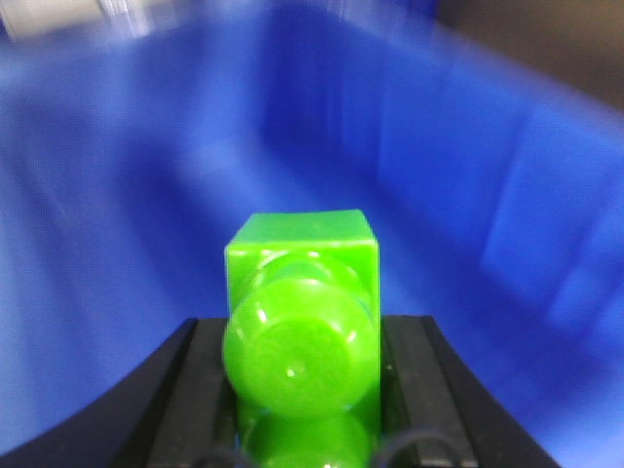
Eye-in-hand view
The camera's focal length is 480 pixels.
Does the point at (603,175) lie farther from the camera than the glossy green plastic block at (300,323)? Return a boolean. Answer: True
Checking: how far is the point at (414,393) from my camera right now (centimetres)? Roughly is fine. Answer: Maybe 8 cm.
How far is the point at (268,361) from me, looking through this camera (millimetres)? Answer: 86 mm, roughly.
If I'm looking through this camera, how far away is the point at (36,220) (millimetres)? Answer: The point at (36,220) sits about 433 mm away.
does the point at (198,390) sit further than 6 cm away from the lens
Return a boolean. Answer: True
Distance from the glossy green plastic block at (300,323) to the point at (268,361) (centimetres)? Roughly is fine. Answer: ~1 cm
